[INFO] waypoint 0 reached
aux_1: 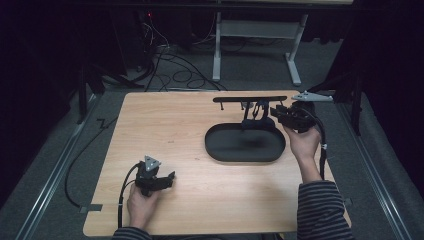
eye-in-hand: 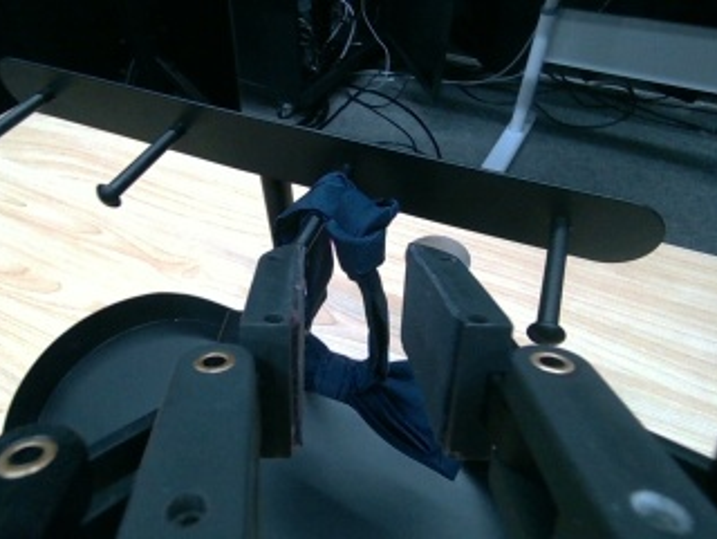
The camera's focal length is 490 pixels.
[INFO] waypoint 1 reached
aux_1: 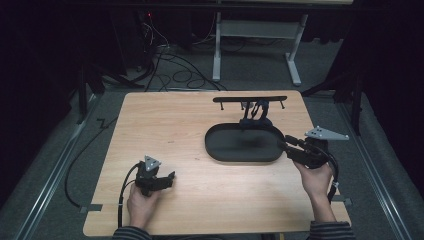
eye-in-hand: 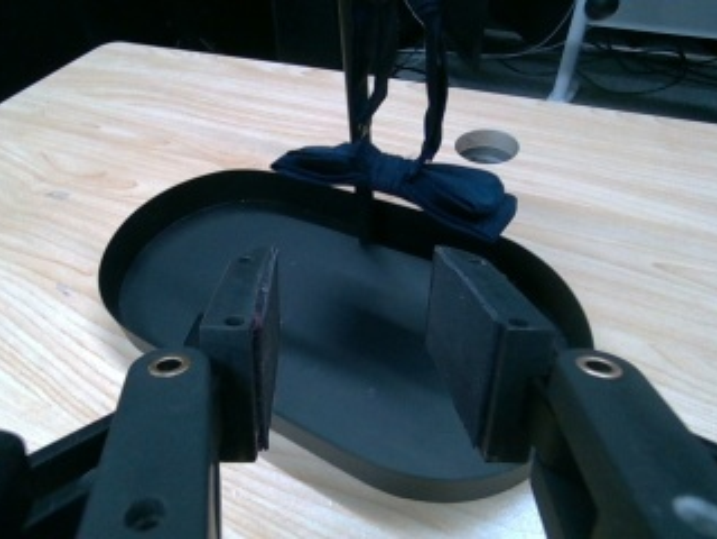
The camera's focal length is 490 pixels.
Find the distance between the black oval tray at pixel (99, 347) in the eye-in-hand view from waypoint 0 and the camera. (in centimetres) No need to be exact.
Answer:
32 cm
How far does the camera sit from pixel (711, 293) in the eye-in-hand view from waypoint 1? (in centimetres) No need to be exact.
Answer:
29 cm
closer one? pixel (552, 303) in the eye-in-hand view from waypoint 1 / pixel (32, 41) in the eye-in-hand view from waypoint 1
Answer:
pixel (552, 303) in the eye-in-hand view from waypoint 1
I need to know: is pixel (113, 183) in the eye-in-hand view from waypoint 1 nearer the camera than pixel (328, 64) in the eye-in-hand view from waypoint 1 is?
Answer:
yes
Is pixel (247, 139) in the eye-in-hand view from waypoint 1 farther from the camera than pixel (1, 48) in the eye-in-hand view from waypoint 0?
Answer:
no
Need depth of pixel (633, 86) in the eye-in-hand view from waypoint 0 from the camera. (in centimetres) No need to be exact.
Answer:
169 cm
